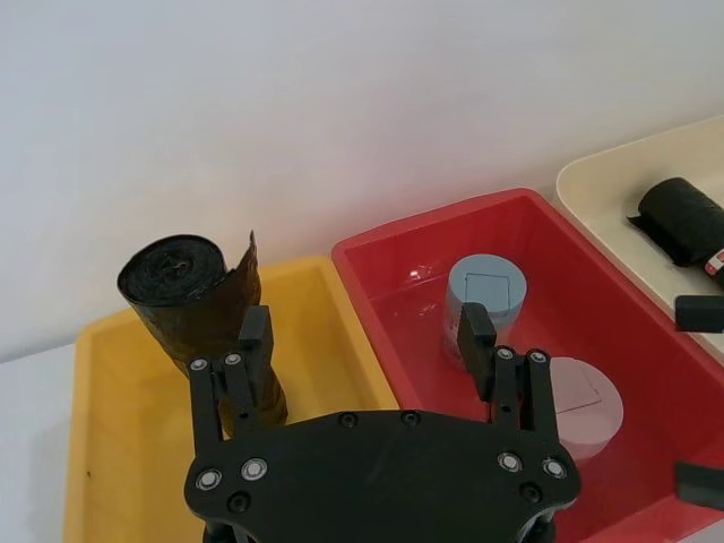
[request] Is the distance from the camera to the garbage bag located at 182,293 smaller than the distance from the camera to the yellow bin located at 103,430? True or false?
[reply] true
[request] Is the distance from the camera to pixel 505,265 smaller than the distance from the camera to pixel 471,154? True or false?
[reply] true
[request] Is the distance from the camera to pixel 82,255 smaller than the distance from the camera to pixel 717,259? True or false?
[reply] true
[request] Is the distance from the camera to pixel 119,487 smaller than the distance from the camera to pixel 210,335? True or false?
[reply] false
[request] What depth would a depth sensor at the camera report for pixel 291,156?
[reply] 33.5 centimetres
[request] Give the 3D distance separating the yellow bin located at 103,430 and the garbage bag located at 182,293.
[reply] 15.5 centimetres
